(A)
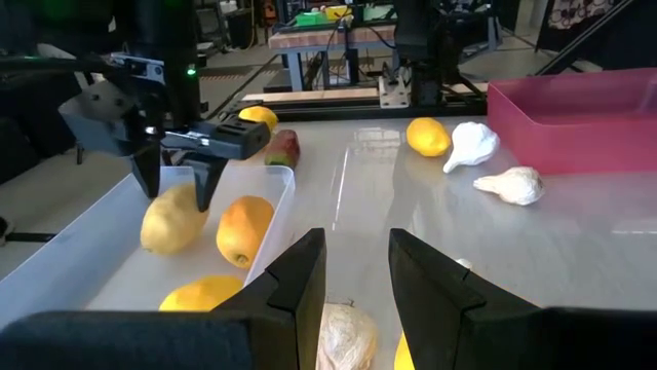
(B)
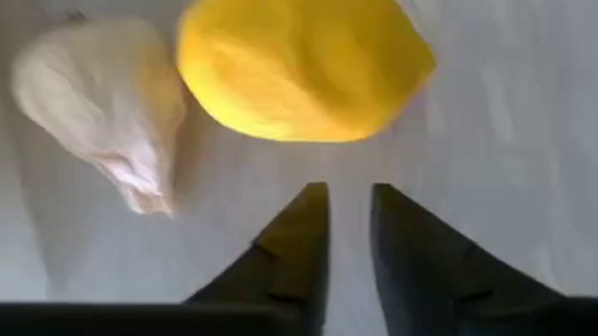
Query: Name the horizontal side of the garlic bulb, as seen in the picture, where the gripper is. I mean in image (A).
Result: left
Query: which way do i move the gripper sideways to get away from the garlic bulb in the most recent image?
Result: right
